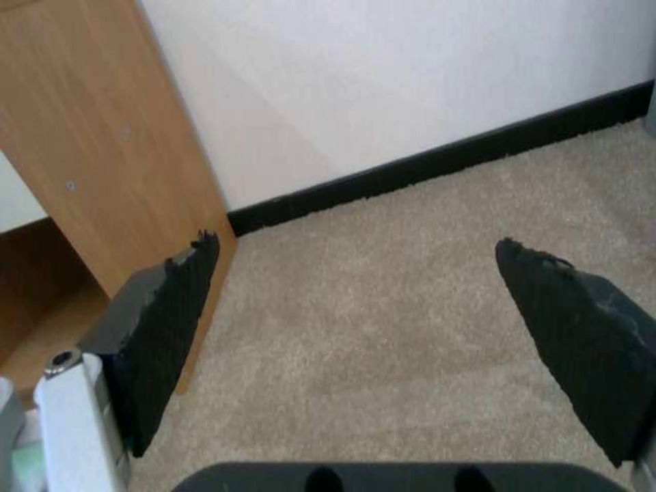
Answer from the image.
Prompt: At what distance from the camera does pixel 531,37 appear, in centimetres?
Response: ~56.8 centimetres.

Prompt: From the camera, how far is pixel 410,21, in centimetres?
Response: ~57.0 centimetres.

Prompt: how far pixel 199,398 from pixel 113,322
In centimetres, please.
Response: ~50.8 centimetres.

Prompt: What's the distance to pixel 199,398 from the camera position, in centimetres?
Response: ~53.2 centimetres.

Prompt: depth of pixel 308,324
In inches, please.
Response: ~21.8 inches.

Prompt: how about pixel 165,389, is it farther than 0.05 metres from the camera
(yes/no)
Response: Yes.

